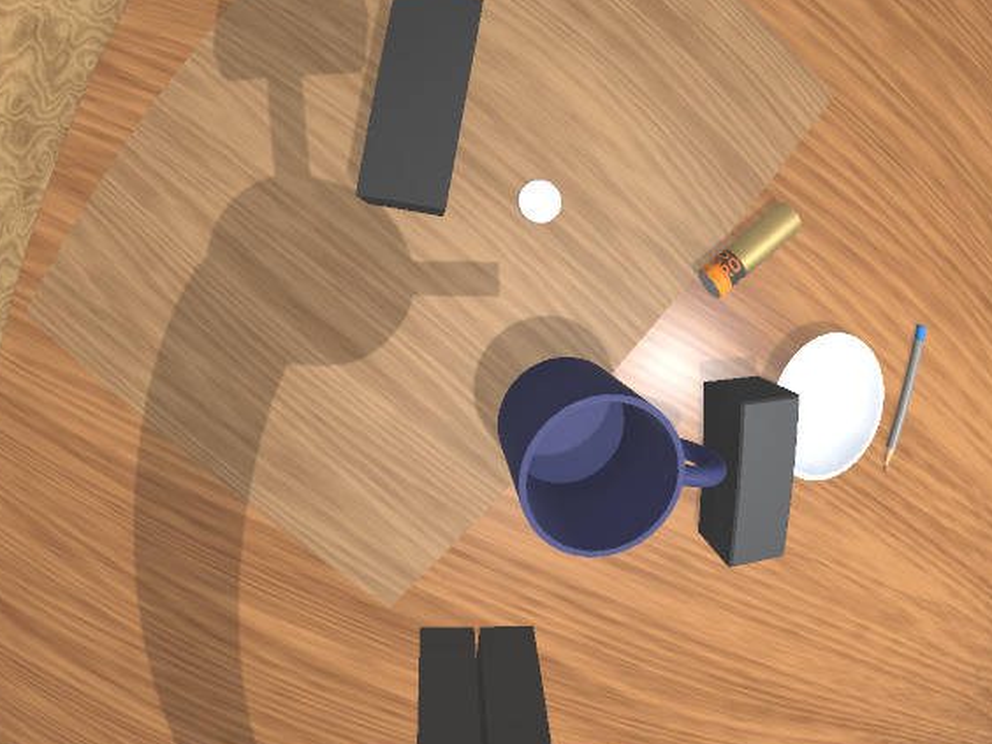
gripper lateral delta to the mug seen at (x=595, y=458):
Right: 8.2 cm.
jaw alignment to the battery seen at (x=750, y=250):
Right: 15.6 cm, up: 3.6 cm.
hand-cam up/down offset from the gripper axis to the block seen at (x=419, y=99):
Up: 9.7 cm.
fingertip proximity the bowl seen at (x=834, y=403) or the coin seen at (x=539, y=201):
The coin.
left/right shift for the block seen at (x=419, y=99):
Left: 1.4 cm.
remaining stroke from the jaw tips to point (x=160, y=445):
19.6 cm.
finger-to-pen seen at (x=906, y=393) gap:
35.9 cm.
